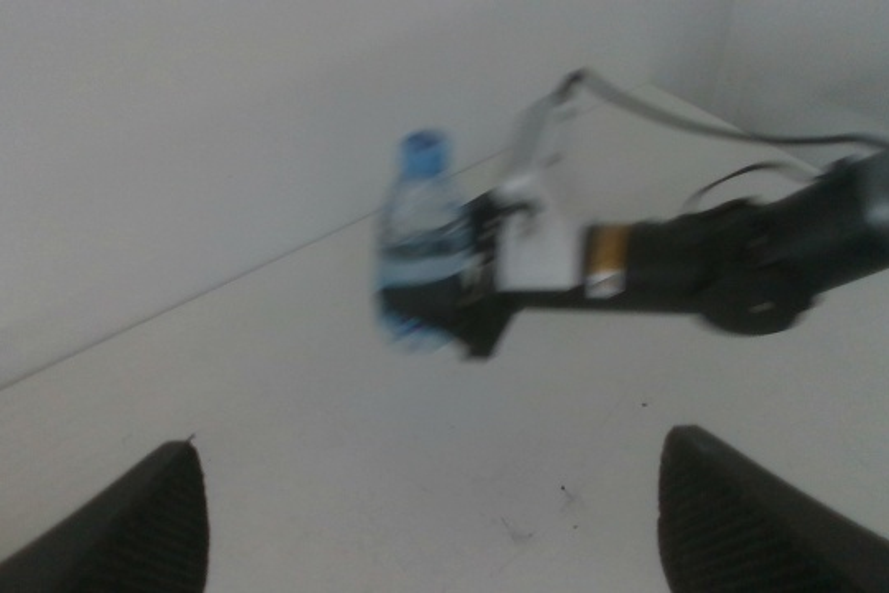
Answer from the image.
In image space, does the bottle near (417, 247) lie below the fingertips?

No.

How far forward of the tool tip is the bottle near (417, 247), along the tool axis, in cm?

35.2 cm.

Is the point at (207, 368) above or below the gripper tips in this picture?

Above.

